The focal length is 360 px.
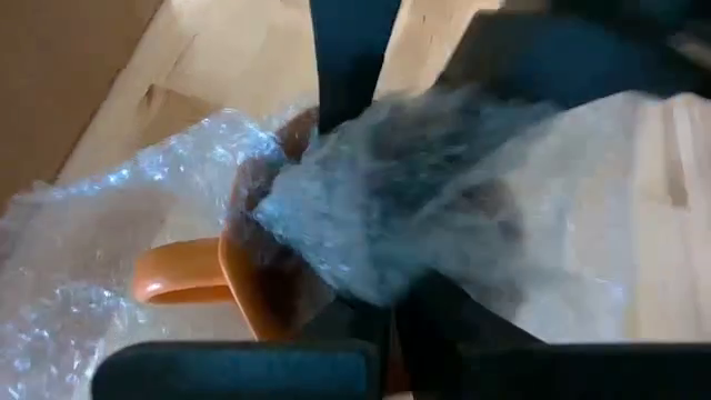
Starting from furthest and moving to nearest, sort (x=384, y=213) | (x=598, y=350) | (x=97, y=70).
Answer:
(x=97, y=70) → (x=384, y=213) → (x=598, y=350)

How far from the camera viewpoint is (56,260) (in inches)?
6.85

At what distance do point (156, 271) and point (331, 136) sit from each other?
0.069 m

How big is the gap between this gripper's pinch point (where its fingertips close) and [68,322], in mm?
158

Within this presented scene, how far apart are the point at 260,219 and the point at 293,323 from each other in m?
0.031

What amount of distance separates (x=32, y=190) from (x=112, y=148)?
43 mm

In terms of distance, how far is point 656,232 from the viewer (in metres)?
0.266

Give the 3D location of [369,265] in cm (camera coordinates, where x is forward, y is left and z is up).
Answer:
(8.8, -0.3, -1.5)

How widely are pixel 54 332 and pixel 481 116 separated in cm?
20.0

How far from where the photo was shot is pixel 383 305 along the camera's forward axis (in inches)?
2.87

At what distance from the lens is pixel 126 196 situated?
0.193 meters

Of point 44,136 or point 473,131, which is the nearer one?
point 473,131

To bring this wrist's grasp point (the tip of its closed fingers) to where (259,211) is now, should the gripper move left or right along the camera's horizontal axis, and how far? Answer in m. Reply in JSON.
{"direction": "left", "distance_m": 0.037}

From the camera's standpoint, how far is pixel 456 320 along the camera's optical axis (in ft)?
0.211

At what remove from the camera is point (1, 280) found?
0.167 metres

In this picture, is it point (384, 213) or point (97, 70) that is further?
point (97, 70)

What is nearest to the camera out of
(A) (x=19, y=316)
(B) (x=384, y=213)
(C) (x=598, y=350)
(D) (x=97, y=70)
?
(C) (x=598, y=350)

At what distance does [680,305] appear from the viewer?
24.9 centimetres

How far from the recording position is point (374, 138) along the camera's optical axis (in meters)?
0.094

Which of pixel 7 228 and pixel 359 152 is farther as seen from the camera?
pixel 7 228

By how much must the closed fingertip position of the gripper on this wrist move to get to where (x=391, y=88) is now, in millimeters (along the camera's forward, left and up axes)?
(162, -15, 107)

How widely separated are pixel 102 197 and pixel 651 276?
353mm

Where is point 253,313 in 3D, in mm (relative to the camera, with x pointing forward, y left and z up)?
(95, 28, -29)

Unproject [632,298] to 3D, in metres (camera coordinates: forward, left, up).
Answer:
(0.238, -0.183, -0.063)

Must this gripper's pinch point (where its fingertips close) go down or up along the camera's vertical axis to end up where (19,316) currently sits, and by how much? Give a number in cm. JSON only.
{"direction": "down", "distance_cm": 3.1}

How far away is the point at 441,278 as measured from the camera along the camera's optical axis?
84 millimetres
